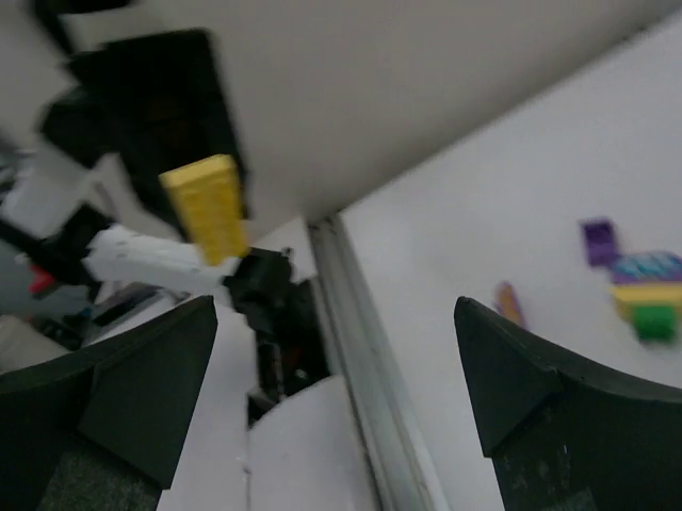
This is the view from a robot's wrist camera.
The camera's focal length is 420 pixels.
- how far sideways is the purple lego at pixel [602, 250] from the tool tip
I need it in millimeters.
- 278 mm right, more or less.
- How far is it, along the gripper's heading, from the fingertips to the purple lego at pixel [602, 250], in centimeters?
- About 21 cm, forward only.
